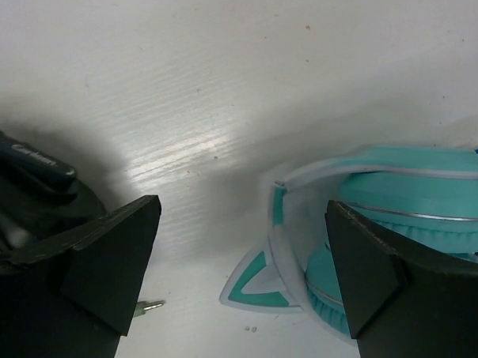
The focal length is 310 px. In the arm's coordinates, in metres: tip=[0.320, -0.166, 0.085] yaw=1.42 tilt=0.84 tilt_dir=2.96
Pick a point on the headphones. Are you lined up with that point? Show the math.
Headphones: at (431, 195)
Going straight down, the gripper lands at: (242, 190)
Error right in the image ≈ 0.093 m
Error up in the image ≈ 0.004 m
Image right, in the arm's axes = (cos(yaw), sin(yaw)) = (cos(1.42), sin(1.42)) = (0.150, 0.989)
Image up, in the arm's axes = (-sin(yaw), cos(yaw)) = (-0.989, 0.150)
Move = error right × image right + error up × image up = 0.093 × (0.150, 0.989) + 0.004 × (-0.989, 0.150) = (0.010, 0.093) m
Target = tip + move = (0.320, -0.166) + (0.010, 0.093) = (0.330, -0.073) m
Distance to move = √(0.010² + 0.093²) = 0.094 m
Lined up (within 0.02 m)? 0.094 ≥ 0.02, so no
